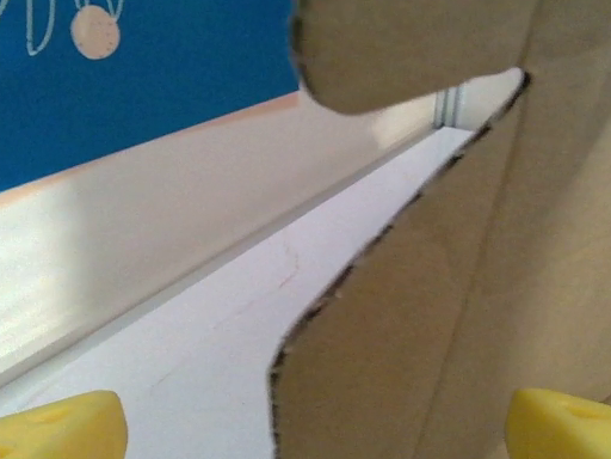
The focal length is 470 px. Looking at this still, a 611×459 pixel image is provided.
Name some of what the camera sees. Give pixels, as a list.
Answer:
- paper box (498,252)

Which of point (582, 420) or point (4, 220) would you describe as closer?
point (582, 420)

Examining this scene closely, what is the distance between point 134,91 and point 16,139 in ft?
0.315

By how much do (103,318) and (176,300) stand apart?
0.206 ft

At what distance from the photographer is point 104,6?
1.105 feet

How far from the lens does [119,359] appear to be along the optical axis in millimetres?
354

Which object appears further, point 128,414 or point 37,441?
point 128,414

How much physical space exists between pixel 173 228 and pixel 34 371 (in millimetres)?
164

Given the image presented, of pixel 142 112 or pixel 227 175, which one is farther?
pixel 227 175

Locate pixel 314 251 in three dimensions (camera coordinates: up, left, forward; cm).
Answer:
(-2.2, -0.9, 47.5)

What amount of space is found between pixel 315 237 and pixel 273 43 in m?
0.202

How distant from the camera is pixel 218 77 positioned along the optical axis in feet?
1.430

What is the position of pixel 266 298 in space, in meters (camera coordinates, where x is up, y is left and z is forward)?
(-0.060, 0.034, 0.412)

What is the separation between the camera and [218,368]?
34.2 cm

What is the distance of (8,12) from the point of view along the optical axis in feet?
0.958

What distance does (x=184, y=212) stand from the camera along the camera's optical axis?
1.467 feet

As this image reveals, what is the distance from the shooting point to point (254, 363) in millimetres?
344

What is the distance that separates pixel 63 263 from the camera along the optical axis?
1.197ft
